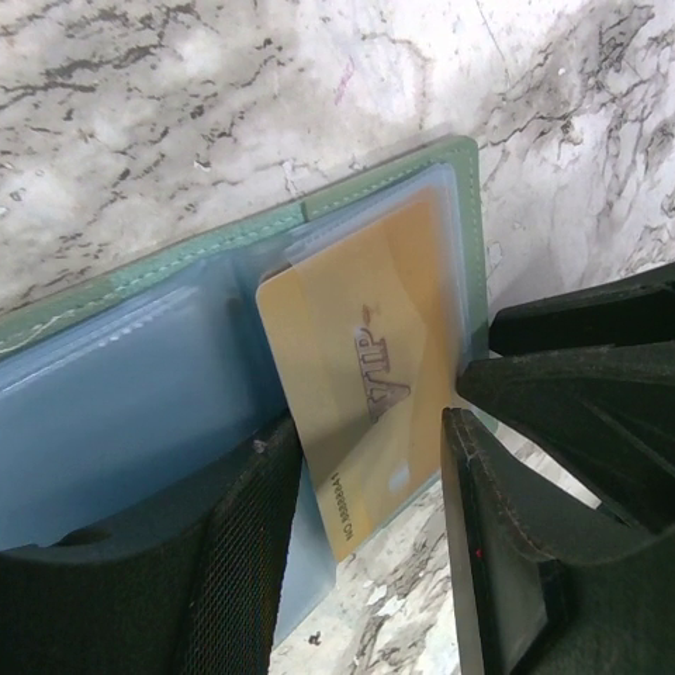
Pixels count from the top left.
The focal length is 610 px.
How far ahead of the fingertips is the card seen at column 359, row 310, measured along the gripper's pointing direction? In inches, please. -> about 0.9 inches
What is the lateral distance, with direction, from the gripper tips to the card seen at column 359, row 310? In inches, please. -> left: 0.1 inches
